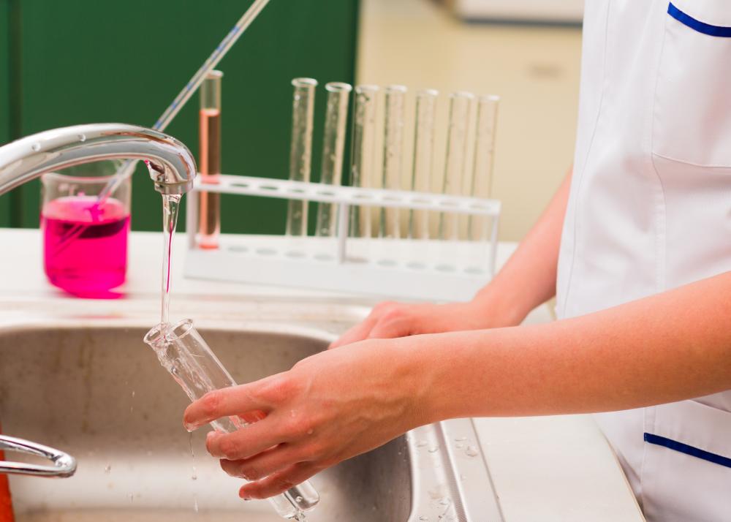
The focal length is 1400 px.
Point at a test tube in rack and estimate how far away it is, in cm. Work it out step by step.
Position in the image: (209, 159)
Edge pixels: (207, 247), (210, 72)
Span in the image = √((210 - 207)² + (247 - 72)²) = 175 px
Physical span ≈ 15.0 cm
Distance from the camera = focal length × physical span / span in the image = 1400 × 15.0 / 175 = 120.0 cm
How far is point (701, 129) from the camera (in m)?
0.884
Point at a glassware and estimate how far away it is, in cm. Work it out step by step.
Position in the image: (208, 379)
Edge pixels: (161, 324), (305, 510)
Span in the image = √((305 - 161)² + (510 - 324)²) = 235 px
Physical span ≈ 15.2 cm
Distance from the camera = focal length × physical span / span in the image = 1400 × 15.2 / 235 = 90.6 cm
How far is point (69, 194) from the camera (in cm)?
115.7
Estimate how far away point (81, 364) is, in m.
1.098
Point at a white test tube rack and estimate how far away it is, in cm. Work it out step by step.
Position in the image: (338, 248)
Edge pixels: (187, 235), (494, 255)
Span in the image = √((494 - 187)² + (255 - 235)²) = 308 px
Physical span ≈ 26.3 cm
Distance from the camera = focal length × physical span / span in the image = 1400 × 26.3 / 308 = 119.5 cm
